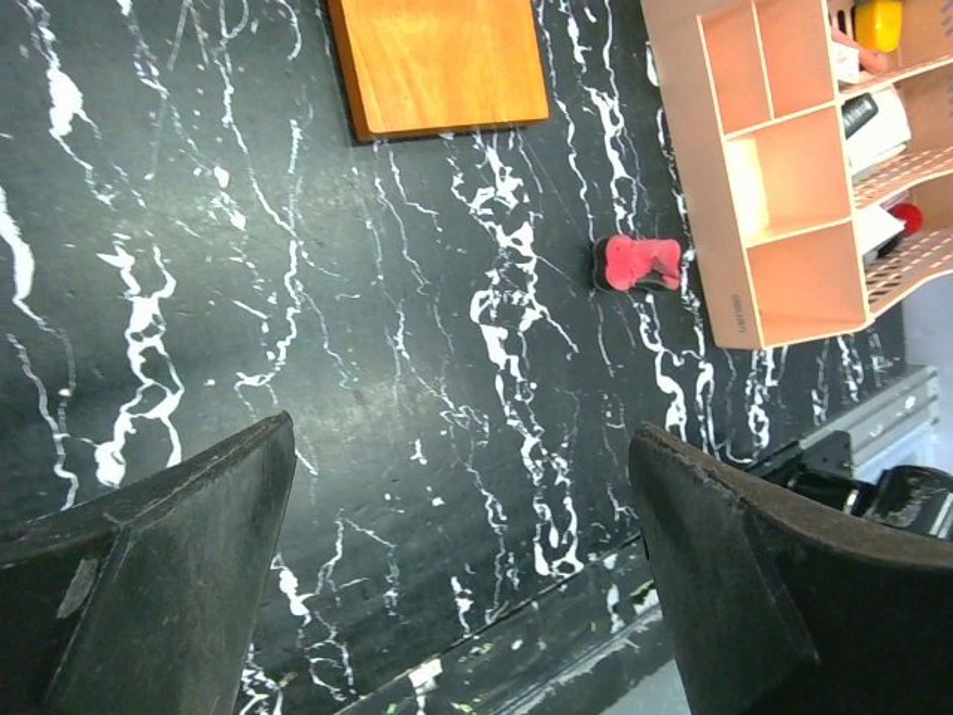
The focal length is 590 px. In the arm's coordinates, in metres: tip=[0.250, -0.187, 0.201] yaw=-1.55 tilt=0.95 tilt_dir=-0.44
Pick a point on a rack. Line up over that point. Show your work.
Rack: at (752, 97)
Spot straight below the gripper: (280, 381)
Offset right in the picture ≈ 0.307 m
Offset up in the picture ≈ 0.189 m
Picture right, in the arm's axes = (cos(yaw), sin(yaw)) = (cos(-1.55), sin(-1.55)) = (0.021, -1.000)
Picture up, in the arm's axes = (-sin(yaw), cos(yaw)) = (1.000, 0.021)
Move = offset right × picture right + offset up × picture up = 0.307 × (0.021, -1.000) + 0.189 × (1.000, 0.021) = (0.195, -0.303) m
Target = tip + move = (0.250, -0.187) + (0.195, -0.303) = (0.445, -0.490) m
Distance to move = √(0.195² + (-0.303)²) = 0.360 m
Already lined up (within 0.02 m)? 0.360 ≥ 0.02, so no
